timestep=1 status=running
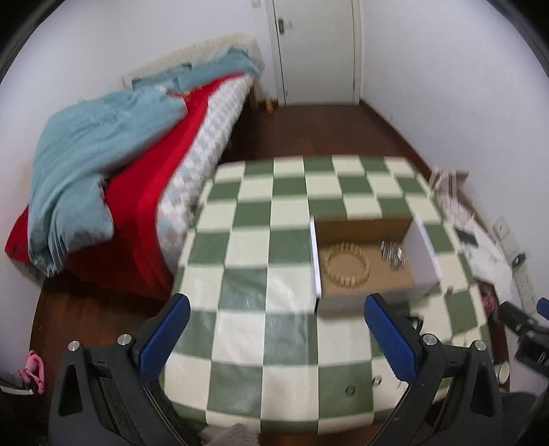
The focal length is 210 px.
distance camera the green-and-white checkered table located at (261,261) Depth: 356 mm.
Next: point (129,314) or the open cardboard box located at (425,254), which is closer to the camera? Looks like the open cardboard box located at (425,254).
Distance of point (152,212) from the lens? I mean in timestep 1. About 417 mm from the camera.
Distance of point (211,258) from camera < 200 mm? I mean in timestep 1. no
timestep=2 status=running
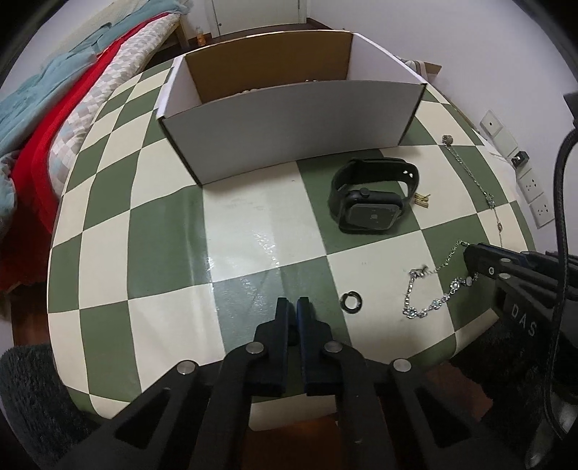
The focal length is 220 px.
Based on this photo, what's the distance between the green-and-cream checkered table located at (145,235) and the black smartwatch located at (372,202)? Around 167 mm, point to point.
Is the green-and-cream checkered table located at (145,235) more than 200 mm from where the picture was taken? no
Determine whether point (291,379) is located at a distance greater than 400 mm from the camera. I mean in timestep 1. no
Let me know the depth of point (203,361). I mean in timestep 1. That's 254 mm.
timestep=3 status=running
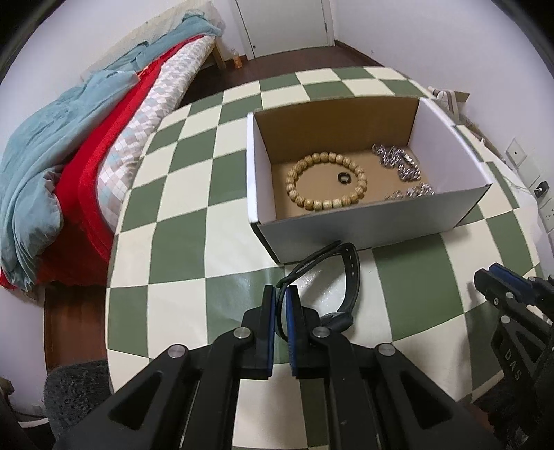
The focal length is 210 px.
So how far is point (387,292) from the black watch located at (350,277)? Roughly 36 mm in a straight line.
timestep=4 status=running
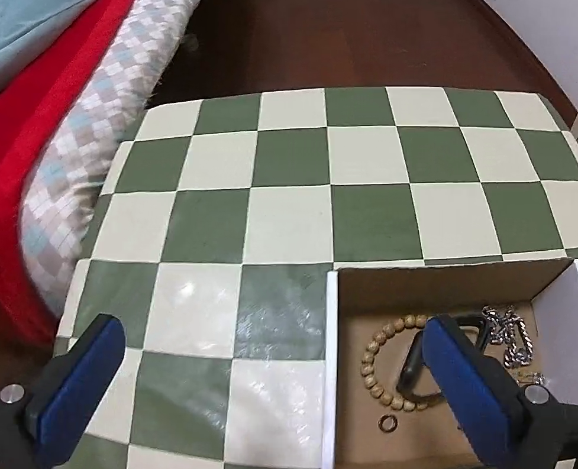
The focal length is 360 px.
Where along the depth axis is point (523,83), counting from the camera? It's roughly 1094 mm from the lens.
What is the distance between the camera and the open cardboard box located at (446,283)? About 222 mm.
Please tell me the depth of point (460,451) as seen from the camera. It's about 206 mm away.
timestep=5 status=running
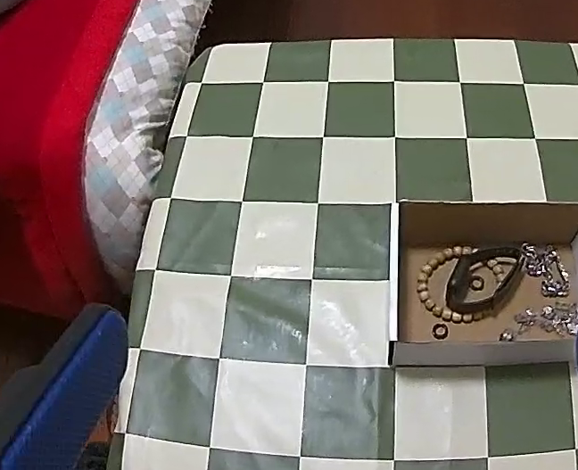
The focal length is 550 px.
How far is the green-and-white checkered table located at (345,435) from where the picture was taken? 432 mm, roughly.
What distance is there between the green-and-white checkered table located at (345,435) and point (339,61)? That's roughly 419 mm.
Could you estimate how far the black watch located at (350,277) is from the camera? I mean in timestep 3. Roughly 155 mm from the viewpoint.
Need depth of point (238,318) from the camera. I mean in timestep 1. Its depth is about 295 mm.
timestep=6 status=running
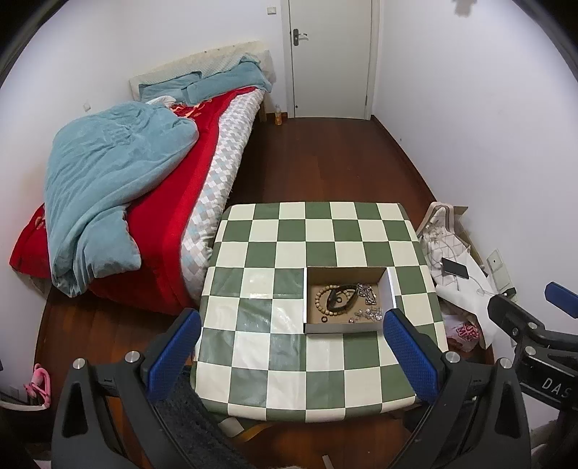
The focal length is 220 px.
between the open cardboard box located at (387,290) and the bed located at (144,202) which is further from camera The bed is the more distant one.
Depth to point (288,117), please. The depth is 2193 mm.
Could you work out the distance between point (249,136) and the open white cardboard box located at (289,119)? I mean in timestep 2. Around 28 mm.
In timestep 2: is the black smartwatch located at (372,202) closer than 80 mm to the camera no
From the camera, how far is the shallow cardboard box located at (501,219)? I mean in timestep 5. I'd estimate 448 mm.
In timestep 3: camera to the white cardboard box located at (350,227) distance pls Around 130 mm.
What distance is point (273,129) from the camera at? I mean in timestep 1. Roughly 1672 mm from the viewpoint.
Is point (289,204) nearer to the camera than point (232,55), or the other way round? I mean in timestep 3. Point (289,204) sits closer.
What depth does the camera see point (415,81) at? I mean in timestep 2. About 111 mm from the camera.
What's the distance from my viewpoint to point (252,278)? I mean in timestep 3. The depth is 180 mm.
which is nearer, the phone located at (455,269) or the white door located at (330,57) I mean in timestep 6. Going with the phone.
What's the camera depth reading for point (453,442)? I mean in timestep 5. It's 416 mm away.
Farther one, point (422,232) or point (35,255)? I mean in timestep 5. The more distant is point (35,255).
